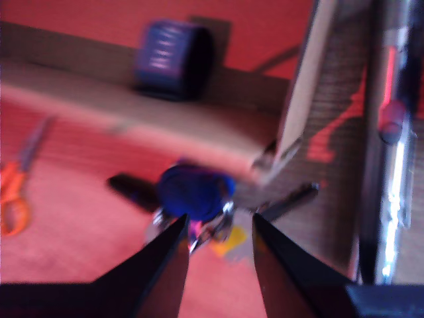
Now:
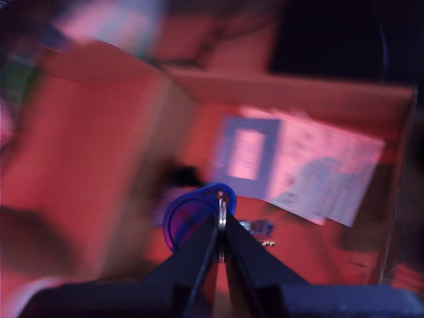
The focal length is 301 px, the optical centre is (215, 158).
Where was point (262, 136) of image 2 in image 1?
out of view
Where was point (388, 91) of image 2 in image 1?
out of view
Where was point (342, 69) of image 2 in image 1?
out of view
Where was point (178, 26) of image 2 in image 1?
out of view
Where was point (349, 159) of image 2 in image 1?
out of view
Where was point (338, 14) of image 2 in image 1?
out of view
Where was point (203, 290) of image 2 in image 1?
on the gripper
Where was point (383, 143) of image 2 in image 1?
out of view
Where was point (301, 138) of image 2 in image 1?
out of view
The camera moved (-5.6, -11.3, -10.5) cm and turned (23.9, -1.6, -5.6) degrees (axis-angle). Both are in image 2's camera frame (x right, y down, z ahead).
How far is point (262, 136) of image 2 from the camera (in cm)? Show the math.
Match in image 1: out of view, so can't triangulate
Depth ≈ 29.5 cm
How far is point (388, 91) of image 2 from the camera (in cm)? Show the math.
Match in image 1: out of view, so can't triangulate
Depth ≈ 20.7 cm
